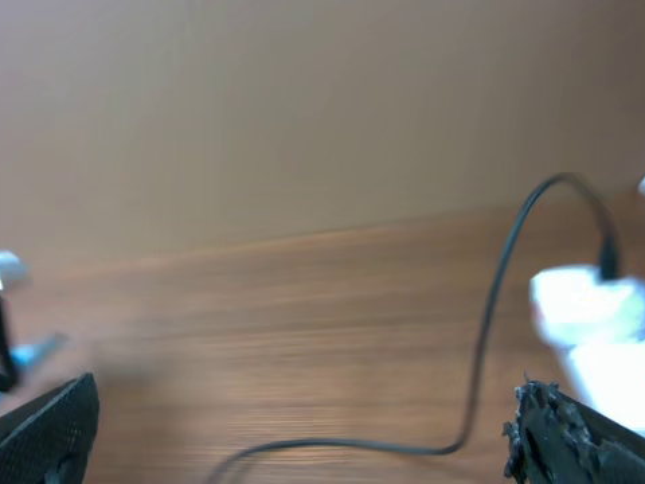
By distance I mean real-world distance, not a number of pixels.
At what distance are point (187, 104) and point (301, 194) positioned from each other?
0.649 feet

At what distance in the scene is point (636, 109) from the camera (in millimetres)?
525

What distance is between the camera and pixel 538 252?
478 mm

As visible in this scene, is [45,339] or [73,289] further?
[73,289]

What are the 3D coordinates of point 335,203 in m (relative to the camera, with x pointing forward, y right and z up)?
(0.625, 0.018, 0.055)

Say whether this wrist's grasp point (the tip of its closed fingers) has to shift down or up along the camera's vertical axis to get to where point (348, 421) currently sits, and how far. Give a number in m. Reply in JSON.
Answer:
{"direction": "down", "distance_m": 0.098}

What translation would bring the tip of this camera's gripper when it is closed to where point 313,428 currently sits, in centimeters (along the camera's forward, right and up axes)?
(22.8, -0.3, -10.4)

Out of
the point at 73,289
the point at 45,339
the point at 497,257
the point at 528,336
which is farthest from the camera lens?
the point at 73,289

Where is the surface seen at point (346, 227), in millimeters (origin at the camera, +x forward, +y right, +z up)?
(639, 34, 20)

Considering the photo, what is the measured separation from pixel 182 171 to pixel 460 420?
497 mm

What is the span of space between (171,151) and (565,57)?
51.6 centimetres

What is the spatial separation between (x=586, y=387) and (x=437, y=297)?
0.16 metres

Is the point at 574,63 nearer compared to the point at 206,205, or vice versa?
the point at 574,63

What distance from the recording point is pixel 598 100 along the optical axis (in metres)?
0.53

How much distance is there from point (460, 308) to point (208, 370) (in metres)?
0.24

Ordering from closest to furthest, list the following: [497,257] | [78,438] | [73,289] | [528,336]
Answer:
[78,438], [528,336], [497,257], [73,289]

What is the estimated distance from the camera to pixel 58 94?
1.961 feet

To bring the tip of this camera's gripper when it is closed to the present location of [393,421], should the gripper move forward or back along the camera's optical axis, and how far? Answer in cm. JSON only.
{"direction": "forward", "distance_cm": 22.0}

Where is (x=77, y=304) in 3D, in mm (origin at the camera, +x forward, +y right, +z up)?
(586, -337, -86)

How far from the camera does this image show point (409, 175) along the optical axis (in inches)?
23.41

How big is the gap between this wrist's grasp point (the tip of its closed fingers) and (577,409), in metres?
0.05

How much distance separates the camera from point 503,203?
0.60 m

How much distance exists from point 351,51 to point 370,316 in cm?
32.2

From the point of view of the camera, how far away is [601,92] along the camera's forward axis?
20.52 inches

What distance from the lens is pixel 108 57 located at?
1.858 ft

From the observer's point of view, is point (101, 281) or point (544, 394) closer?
point (544, 394)

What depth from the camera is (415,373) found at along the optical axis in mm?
355
